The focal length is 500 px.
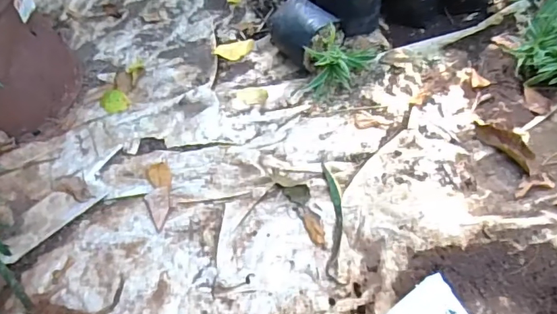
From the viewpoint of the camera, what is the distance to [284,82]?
101.3 cm

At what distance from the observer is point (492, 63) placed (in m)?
1.00

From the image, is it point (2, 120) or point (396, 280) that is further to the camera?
point (2, 120)

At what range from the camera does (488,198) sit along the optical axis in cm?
82.3

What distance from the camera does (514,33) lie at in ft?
3.28

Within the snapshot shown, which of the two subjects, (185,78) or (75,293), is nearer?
(75,293)

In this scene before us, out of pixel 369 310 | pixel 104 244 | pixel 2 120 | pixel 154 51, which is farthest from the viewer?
pixel 154 51

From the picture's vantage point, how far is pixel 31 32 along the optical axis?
36.26 inches

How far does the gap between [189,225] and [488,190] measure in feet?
1.65

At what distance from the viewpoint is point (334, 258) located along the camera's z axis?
2.571ft

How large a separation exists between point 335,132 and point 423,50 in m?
0.29

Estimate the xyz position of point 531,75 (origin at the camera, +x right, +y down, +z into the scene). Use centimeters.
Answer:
(48.6, -15.6, 94.1)

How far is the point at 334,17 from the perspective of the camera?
1000mm

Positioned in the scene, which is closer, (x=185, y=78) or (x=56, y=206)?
(x=56, y=206)

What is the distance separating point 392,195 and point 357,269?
141 mm

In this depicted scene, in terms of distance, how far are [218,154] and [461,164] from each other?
1.411 feet

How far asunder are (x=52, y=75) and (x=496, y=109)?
2.794ft

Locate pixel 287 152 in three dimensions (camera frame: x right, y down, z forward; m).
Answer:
(0.017, -0.009, 0.900)

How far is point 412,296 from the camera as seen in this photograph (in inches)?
28.02

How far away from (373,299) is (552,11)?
641 mm

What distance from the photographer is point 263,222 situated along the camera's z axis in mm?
823

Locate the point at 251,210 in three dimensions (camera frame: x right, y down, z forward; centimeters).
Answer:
(-4.5, 8.8, 83.6)

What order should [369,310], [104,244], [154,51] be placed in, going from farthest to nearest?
[154,51], [104,244], [369,310]
